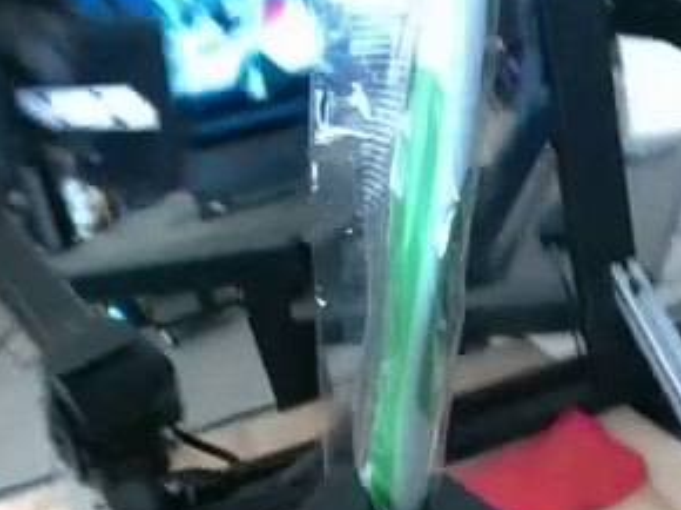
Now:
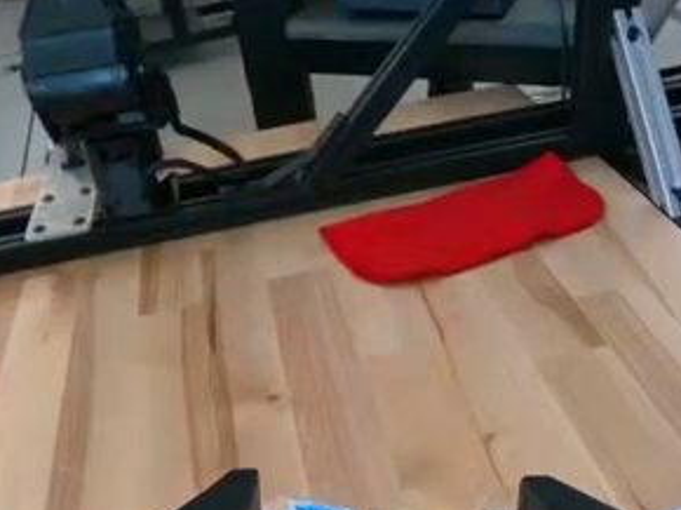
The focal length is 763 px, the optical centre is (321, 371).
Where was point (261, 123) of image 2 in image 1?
[280, 401]
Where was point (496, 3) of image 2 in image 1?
[493, 268]
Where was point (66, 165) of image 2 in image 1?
[80, 479]
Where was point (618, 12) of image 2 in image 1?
[614, 265]
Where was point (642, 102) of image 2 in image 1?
[661, 352]
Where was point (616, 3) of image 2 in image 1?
[610, 256]
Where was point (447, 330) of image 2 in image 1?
out of view
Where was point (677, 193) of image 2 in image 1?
out of view
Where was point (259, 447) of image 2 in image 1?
out of view
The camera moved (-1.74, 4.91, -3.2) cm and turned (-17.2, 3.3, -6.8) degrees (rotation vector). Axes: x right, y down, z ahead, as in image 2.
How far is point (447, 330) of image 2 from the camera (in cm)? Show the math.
In image 1: out of view, so can't triangulate
Depth by eye ≈ 44.5 cm
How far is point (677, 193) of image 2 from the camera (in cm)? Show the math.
In image 1: out of view, so can't triangulate
Depth by eye ≈ 51.3 cm
